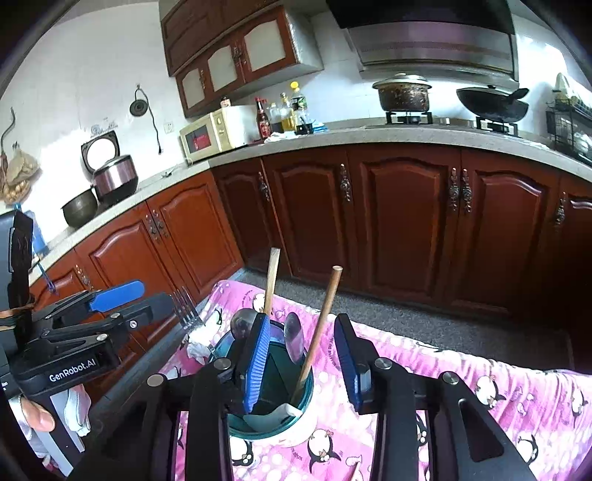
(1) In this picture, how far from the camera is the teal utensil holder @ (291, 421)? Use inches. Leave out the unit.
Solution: 6.5
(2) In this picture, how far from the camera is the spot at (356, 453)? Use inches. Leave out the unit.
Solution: 7.9
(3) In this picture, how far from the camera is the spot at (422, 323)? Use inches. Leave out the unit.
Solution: 36.1
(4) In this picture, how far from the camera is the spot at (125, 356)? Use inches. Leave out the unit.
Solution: 34.8
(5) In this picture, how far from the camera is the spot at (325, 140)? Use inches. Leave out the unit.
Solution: 28.8
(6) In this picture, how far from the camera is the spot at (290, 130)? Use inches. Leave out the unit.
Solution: 42.1
